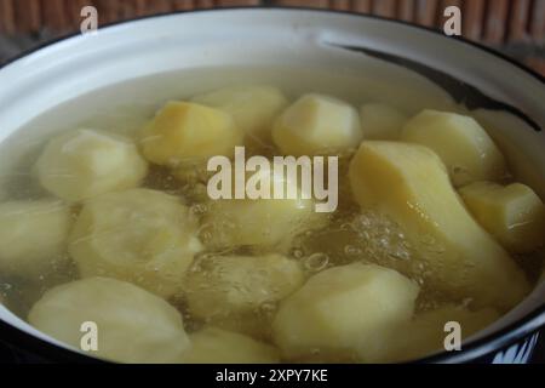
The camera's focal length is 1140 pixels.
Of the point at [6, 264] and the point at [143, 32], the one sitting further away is the point at [143, 32].
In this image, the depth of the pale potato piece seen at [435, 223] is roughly 0.464 m.
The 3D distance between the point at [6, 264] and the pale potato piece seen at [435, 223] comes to 0.177 m.
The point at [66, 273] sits 0.464 m from the camera.
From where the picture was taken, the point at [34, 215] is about 0.488 m away.
